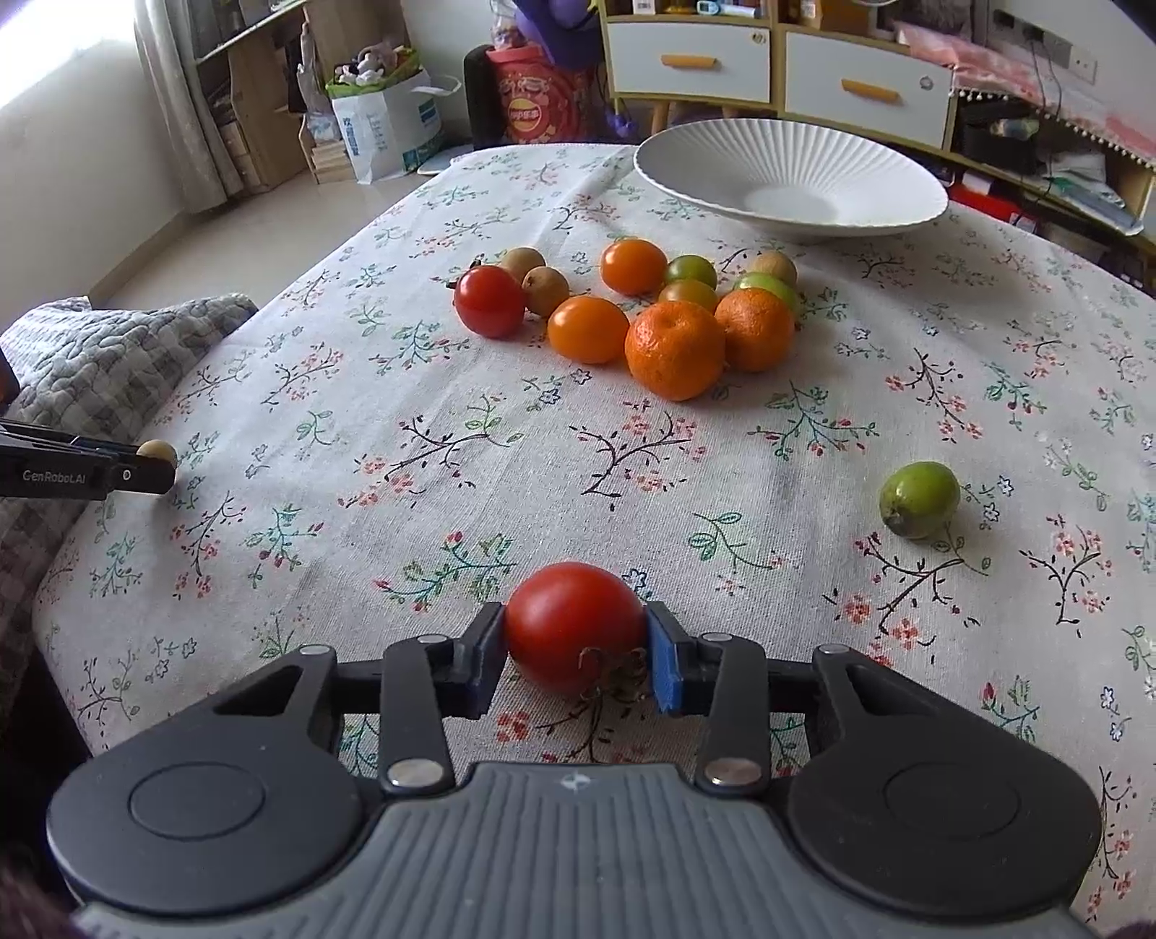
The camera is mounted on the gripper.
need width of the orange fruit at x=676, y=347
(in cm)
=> 3.9 centimeters
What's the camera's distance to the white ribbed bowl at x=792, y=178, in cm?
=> 32.2 centimeters
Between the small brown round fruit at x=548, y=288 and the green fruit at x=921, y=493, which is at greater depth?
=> the small brown round fruit
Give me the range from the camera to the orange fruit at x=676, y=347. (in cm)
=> 19.6 centimeters
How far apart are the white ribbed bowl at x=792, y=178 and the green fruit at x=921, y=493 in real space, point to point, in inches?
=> 11.3 inches
